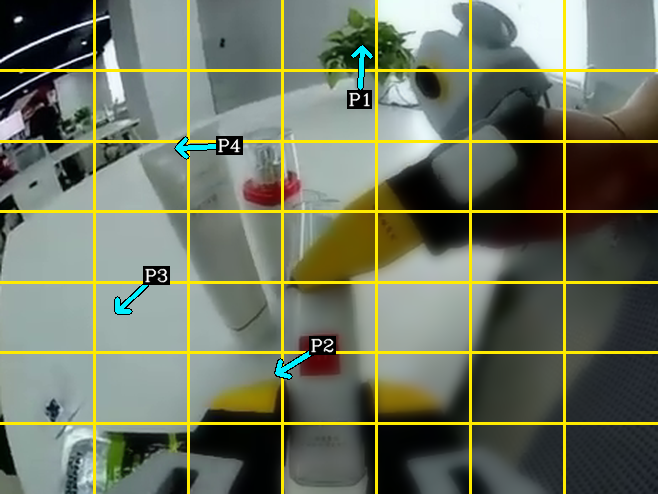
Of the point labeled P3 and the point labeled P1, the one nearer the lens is the point labeled P3.
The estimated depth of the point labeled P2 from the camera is 23.3 cm.
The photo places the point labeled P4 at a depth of 15.0 cm.
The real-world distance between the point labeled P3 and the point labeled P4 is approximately 26.2 cm.
